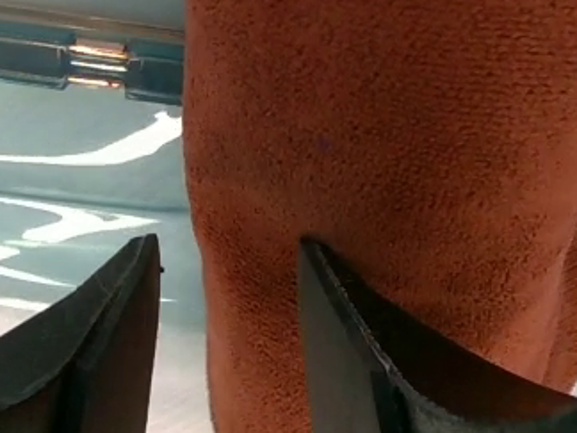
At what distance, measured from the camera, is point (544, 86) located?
107mm

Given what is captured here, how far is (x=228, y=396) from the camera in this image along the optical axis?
0.167 meters

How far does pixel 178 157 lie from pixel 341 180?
0.255 feet

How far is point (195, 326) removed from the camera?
225 mm

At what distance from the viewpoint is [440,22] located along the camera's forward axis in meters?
0.104

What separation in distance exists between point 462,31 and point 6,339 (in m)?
0.077

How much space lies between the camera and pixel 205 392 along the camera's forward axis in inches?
9.45

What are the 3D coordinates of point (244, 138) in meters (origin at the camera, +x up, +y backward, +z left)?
(0.015, -0.130, 0.008)

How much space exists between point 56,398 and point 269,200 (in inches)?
2.80

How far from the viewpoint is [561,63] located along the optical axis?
0.105 meters

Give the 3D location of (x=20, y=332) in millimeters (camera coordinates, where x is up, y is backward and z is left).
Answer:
(-15, -92, 36)

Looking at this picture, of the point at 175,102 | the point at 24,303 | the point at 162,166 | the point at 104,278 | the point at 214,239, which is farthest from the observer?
the point at 24,303

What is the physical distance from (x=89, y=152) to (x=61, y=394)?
0.127m

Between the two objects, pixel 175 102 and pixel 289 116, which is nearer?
pixel 289 116

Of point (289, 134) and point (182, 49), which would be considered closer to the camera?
point (289, 134)

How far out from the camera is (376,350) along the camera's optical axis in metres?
0.088

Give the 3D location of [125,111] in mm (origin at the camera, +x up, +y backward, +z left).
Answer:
(28, -184, 44)

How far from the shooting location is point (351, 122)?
119mm

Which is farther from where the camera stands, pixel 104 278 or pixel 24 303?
pixel 24 303

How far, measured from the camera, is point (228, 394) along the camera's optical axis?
0.548ft

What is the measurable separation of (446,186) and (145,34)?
85mm

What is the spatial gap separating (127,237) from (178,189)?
0.023 meters

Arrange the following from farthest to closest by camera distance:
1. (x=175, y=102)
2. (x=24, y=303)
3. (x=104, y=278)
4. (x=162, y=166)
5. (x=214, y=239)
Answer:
(x=24, y=303), (x=162, y=166), (x=175, y=102), (x=214, y=239), (x=104, y=278)
